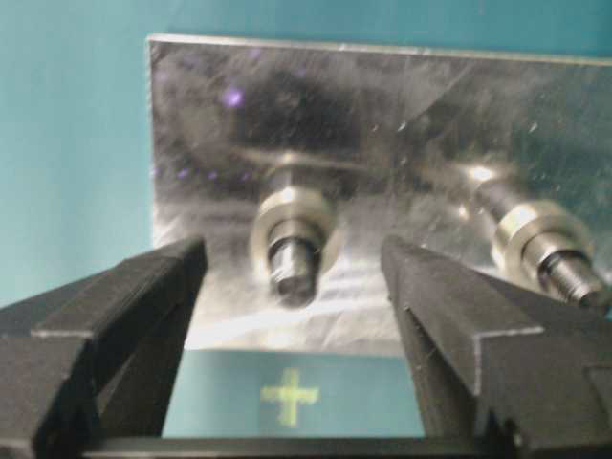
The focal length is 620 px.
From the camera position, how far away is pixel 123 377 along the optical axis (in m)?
0.123

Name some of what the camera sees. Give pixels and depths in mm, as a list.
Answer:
- metal plate (403, 116): 180 mm
- washer (292, 224): 163 mm

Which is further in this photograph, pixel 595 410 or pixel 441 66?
pixel 441 66

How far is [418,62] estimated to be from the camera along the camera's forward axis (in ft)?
0.572

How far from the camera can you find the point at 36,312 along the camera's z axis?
0.323ft

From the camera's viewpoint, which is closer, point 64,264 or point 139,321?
point 139,321

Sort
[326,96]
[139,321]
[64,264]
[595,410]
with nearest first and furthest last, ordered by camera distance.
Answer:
[595,410]
[139,321]
[326,96]
[64,264]

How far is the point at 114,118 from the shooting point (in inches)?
8.00

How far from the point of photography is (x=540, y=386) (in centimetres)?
7.9

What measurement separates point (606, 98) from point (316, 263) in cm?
9.9

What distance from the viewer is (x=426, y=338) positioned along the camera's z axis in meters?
0.129

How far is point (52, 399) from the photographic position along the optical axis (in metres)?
0.079

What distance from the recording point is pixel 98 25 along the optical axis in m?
0.192

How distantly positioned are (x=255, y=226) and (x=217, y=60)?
48 millimetres

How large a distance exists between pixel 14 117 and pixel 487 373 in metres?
0.175

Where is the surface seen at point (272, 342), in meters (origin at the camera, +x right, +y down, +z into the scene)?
(-0.010, 0.035, 0.207)

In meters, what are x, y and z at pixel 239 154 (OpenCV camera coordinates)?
(-0.019, -0.025, 0.183)

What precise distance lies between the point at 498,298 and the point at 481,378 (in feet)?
0.055
